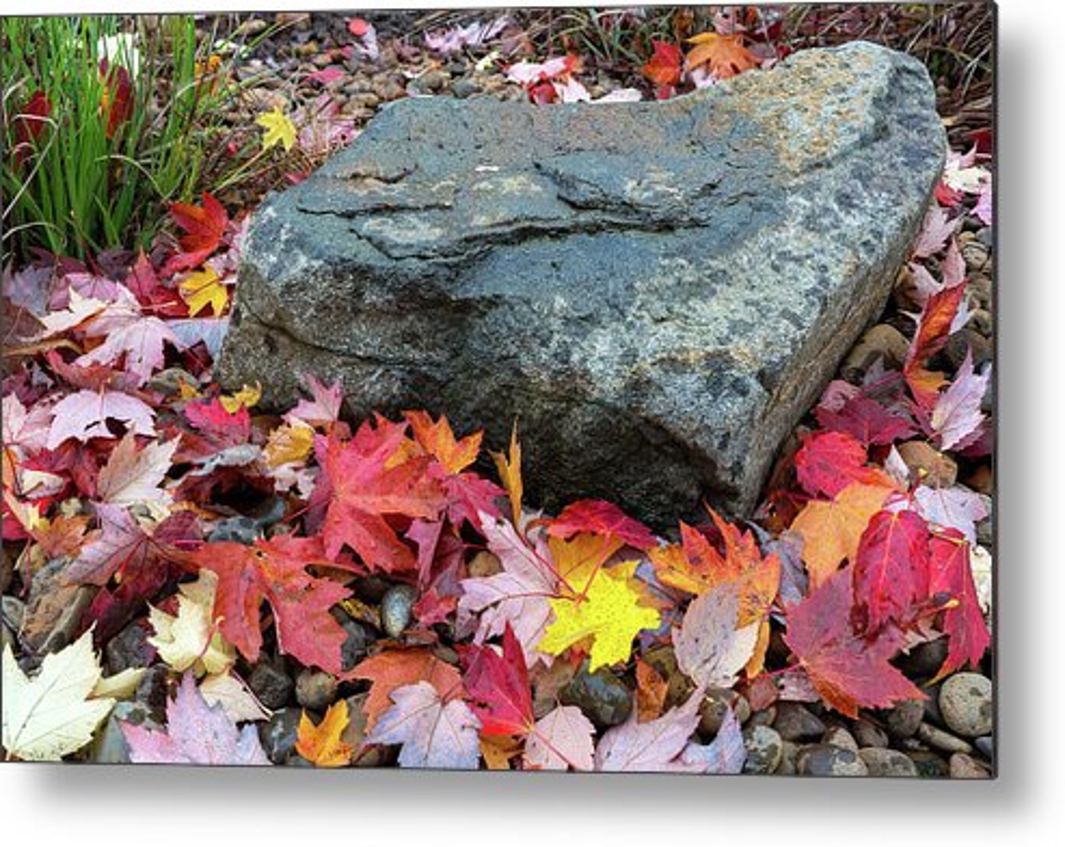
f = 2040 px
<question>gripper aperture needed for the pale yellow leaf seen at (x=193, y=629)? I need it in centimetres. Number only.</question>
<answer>5.1</answer>
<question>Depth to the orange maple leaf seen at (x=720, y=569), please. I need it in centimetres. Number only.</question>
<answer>114.6</answer>
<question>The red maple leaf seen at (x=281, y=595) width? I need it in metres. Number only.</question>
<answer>0.096</answer>
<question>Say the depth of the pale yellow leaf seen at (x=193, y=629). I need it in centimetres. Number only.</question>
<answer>114.5</answer>
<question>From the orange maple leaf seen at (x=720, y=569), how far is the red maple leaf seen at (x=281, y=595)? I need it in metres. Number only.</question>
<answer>0.246</answer>
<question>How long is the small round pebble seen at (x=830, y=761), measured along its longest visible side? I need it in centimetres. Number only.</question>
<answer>3.7</answer>
